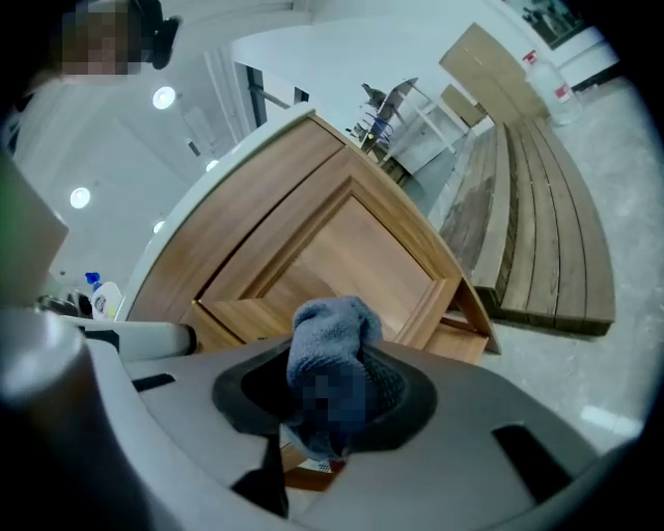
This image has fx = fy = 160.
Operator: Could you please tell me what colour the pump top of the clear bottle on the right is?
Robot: The pump top is red.
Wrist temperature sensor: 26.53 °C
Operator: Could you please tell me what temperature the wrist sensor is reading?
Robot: 26.53 °C
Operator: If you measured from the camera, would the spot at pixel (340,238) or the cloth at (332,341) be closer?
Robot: The cloth at (332,341)
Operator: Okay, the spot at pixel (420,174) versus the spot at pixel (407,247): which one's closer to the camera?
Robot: The spot at pixel (407,247)
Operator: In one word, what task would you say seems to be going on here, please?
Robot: Cleaning
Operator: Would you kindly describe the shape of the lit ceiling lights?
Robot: Round
